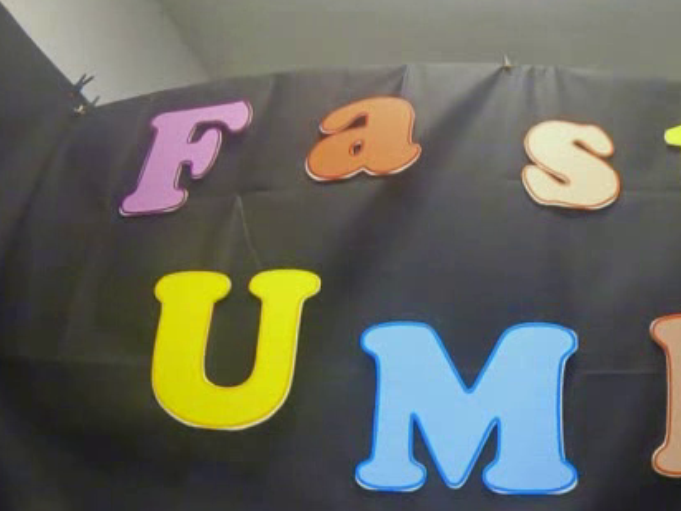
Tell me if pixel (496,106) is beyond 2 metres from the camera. No.
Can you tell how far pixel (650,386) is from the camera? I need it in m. 0.706
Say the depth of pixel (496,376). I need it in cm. 77.8
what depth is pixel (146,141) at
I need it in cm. 116.3
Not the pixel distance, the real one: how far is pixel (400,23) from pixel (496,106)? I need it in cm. 135.7
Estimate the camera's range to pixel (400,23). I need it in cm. 212.4
